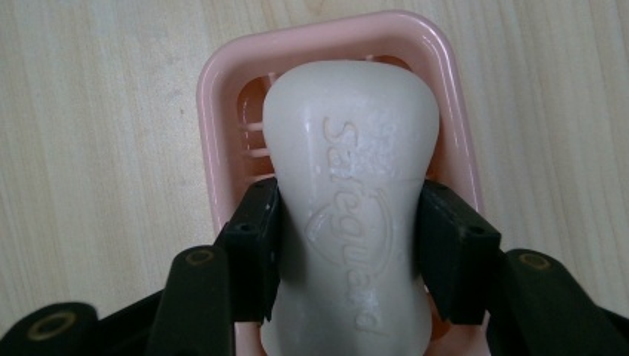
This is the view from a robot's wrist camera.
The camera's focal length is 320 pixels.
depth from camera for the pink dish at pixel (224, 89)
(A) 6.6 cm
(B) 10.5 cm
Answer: B
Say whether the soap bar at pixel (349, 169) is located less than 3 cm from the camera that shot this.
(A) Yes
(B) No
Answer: B
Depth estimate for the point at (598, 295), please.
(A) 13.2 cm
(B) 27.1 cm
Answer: A
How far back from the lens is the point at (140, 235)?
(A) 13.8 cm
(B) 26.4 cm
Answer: A
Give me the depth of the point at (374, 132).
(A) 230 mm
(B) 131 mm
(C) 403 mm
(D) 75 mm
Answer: D
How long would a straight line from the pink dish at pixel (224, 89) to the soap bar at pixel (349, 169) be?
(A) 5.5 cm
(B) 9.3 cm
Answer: A
